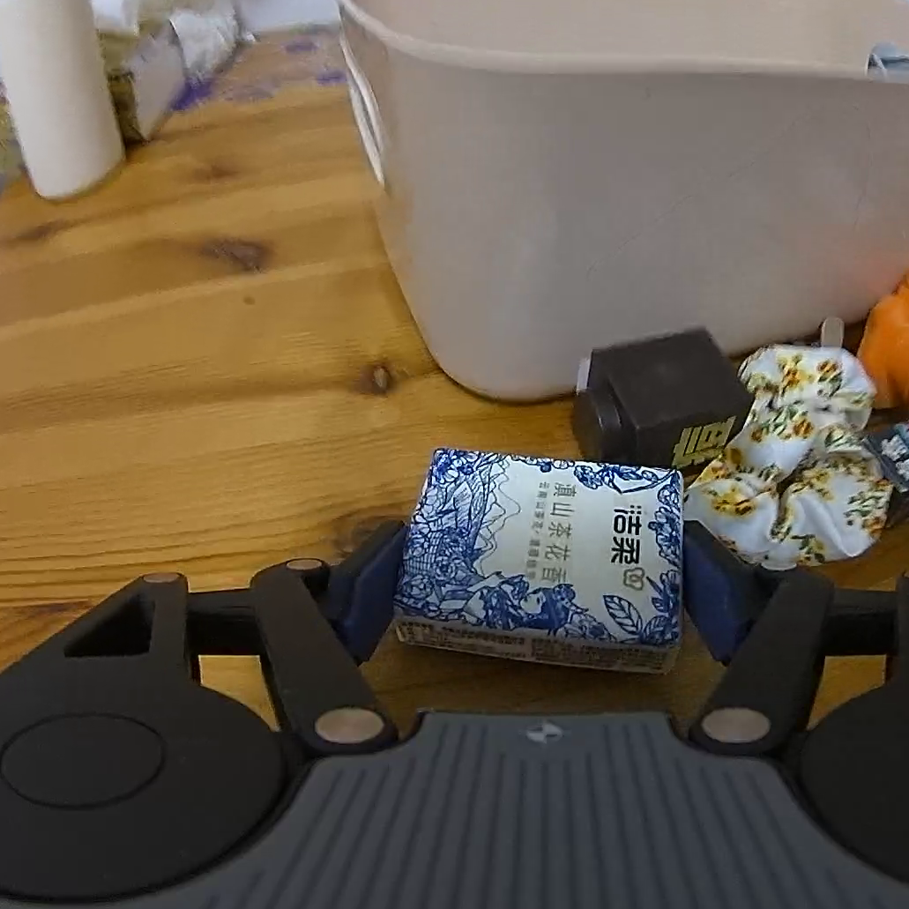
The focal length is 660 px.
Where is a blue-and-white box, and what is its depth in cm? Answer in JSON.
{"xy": [531, 558], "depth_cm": 13.7}
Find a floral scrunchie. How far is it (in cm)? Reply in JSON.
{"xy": [795, 491], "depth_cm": 17.2}
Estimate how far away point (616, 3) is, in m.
0.30
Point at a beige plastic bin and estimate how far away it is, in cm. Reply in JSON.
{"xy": [609, 140], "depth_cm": 13.9}
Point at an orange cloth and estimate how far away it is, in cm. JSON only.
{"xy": [903, 344], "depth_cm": 20.4}
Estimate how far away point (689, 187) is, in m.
0.16
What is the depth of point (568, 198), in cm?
14.9
